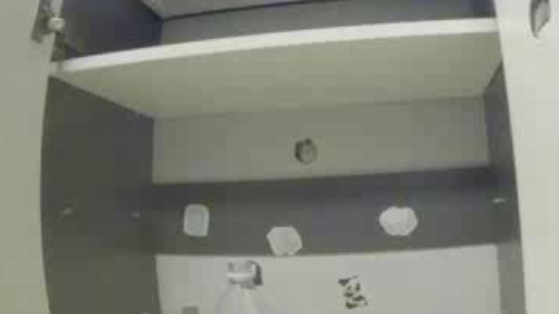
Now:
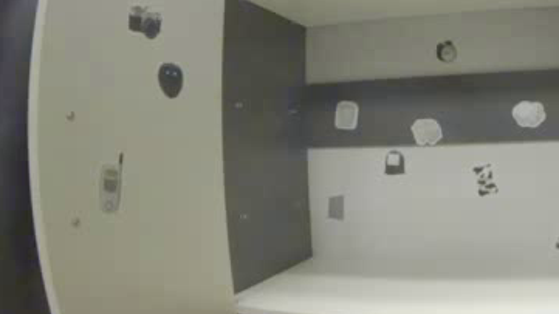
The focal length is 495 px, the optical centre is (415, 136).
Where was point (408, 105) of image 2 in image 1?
[264, 210]
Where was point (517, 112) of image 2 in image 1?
[385, 218]
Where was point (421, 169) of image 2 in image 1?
[281, 280]
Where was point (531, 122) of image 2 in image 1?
[401, 230]
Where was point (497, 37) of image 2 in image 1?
[362, 132]
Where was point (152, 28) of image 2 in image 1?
out of view
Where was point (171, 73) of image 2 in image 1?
out of view
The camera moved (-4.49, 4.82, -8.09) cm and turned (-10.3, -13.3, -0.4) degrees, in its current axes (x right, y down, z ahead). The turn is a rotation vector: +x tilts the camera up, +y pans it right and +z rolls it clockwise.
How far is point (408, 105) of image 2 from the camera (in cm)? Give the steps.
Same point in image 1: (264, 210)
Lens distortion: too large to triangulate
Depth by eye ≈ 83.2 cm
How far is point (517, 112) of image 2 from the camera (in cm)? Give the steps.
Same point in image 1: (385, 218)
Lens distortion: too large to triangulate
Depth by eye ≈ 79.2 cm
